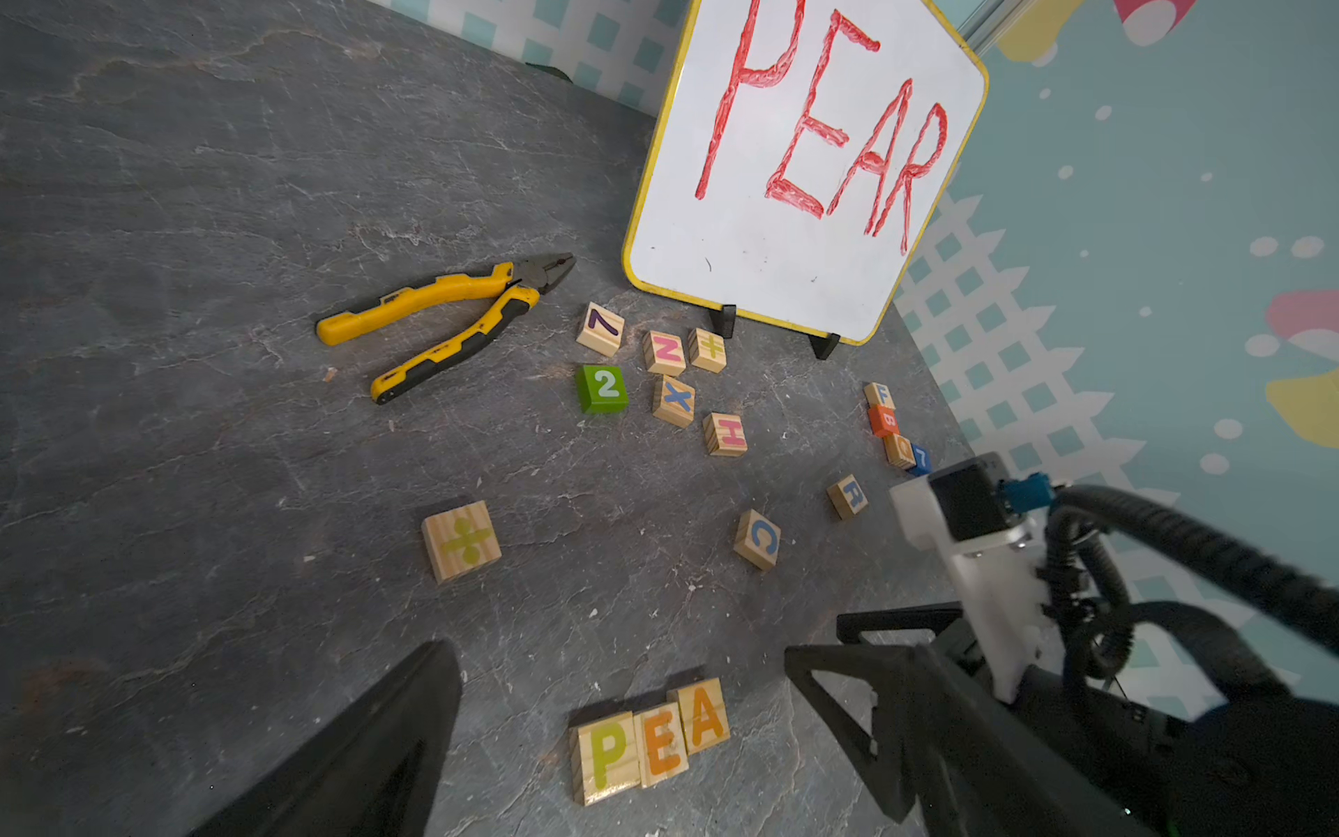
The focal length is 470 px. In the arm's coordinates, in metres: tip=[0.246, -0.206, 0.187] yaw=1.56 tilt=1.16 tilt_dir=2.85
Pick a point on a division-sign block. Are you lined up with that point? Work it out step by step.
Division-sign block: pixel (461, 539)
Spot straight below the gripper: (473, 717)
Error right in the picture: about -0.025 m
Error up in the picture: about 0.070 m
Picture right, in the arm's axes = (cos(yaw), sin(yaw)) = (cos(1.56), sin(1.56)) = (0.011, 1.000)
Picture up, in the arm's axes = (-sin(yaw), cos(yaw)) = (-1.000, 0.011)
Move = error right * picture right + error up * picture up = -0.025 * (0.011, 1.000) + 0.070 * (-1.000, 0.011) = (-0.070, -0.024) m
New position = tip + move = (0.246, -0.206) + (-0.070, -0.024) = (0.176, -0.230) m
Length of the move = sqrt((-0.070)^2 + (-0.024)^2) = 0.074 m
Lined up (within 0.02 m)? 0.074 >= 0.02, so no
